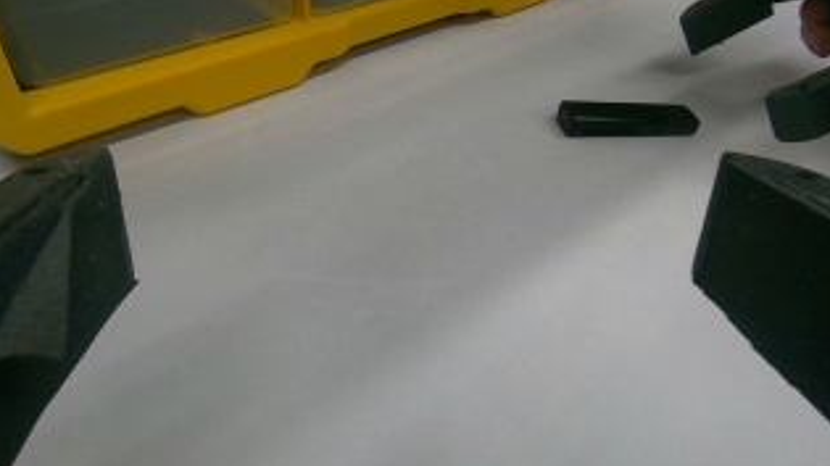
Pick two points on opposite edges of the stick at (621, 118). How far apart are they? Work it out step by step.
Physical size ~ 6.4 cm
Edges: (557, 118), (696, 118)
Size in the image = 696 - 557 = 139 px
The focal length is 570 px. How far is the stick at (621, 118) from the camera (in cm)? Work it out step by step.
Depth = focal length * physical size / size in the image = 570 * 6.4 / 139 = 26.2 cm
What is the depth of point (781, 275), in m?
0.074
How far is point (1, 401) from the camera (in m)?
0.062
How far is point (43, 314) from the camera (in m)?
0.069
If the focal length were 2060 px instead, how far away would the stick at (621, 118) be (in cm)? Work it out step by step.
Depth = focal length * physical size / size in the image = 2060 * 6.4 / 139 = 94.8 cm
